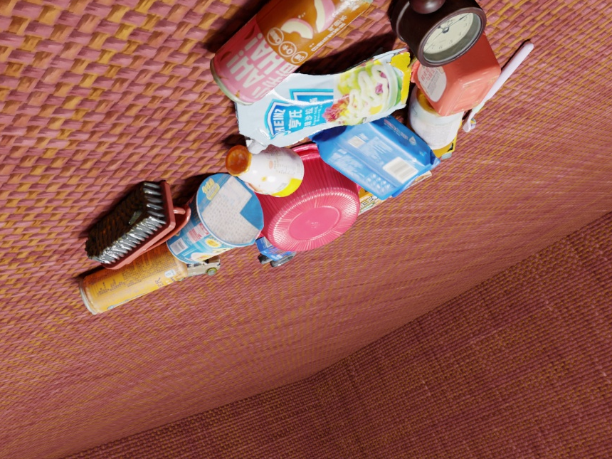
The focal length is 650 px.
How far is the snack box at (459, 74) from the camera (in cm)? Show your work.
Endpoints: (425, 97), (498, 61)
Real span ≈ 9.0 cm
Span in the image = √((498 − 425)² + (97 − 61)²) = 81 px
Distance from the camera = focal length × real span / span in the image = 650 × 9.0 / 81 = 72.2 cm
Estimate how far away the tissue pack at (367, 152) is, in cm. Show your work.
Endpoints: (320, 131), (404, 190)
Real span ≈ 12.9 cm
Span in the image = √((404 − 320)² + (190 − 131)²) = 103 px
Distance from the camera = focal length × real span / span in the image = 650 × 12.9 / 103 = 81.4 cm
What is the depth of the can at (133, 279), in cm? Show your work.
Endpoints: (85, 305), (185, 263)
Real span ≈ 15.7 cm
Span in the image = √((185 − 85)² + (305 − 263)²) = 108 px
Distance from the camera = focal length × real span / span in the image = 650 × 15.7 / 108 = 94.5 cm
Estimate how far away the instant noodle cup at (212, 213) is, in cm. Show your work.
Endpoints: (237, 177), (187, 263)
Real span ≈ 12.8 cm
Span in the image = √((237 − 187)² + (263 − 177)²) = 99 px
Distance from the camera = focal length × real span / span in the image = 650 × 12.8 / 99 = 84.0 cm
